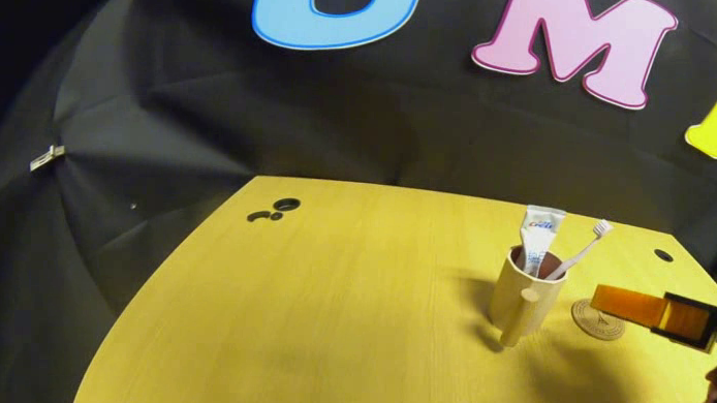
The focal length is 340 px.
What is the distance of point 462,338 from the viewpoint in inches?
13.55

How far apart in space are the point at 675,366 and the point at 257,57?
0.897 m

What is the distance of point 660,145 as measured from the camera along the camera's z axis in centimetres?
47.6

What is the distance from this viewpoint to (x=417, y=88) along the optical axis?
561 mm

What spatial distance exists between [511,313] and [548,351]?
0.093 meters

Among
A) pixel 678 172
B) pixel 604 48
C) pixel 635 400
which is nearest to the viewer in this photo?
pixel 635 400

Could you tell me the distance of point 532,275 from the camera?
0.345m

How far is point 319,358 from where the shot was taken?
32.3cm

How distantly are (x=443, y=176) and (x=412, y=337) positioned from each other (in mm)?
419

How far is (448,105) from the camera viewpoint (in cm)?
57.1

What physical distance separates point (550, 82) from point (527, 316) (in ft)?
1.531

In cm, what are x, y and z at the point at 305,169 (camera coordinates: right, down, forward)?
(-11.8, -8.1, 72.1)

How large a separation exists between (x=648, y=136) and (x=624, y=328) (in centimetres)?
45.3

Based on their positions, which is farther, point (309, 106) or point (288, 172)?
point (288, 172)

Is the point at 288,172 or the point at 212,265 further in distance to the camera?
the point at 288,172

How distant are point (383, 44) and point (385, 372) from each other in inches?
21.71

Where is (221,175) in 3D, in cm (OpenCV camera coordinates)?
(-30.7, -8.1, 69.8)

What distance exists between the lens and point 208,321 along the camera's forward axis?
368 millimetres

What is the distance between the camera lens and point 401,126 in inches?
24.35

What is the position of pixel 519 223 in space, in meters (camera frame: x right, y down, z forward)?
(0.317, 0.042, 0.604)

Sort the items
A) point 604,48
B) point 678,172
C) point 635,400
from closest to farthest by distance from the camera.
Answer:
point 635,400
point 604,48
point 678,172

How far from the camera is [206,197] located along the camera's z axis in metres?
0.695

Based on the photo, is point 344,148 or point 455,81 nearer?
point 455,81
